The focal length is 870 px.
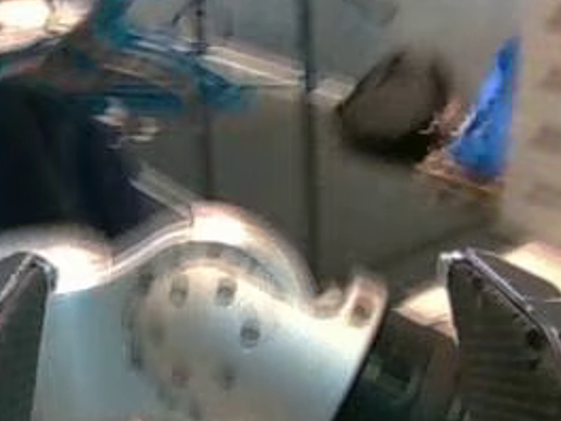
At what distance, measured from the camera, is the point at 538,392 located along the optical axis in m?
0.09

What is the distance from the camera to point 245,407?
232mm

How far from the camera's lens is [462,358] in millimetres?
116

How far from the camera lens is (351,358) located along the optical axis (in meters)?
0.23

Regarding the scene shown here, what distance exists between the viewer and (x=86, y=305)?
0.748ft

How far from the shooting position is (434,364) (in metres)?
0.24

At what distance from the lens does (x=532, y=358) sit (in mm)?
93

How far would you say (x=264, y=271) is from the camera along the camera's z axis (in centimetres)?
24.1

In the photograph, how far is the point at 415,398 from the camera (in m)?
0.23
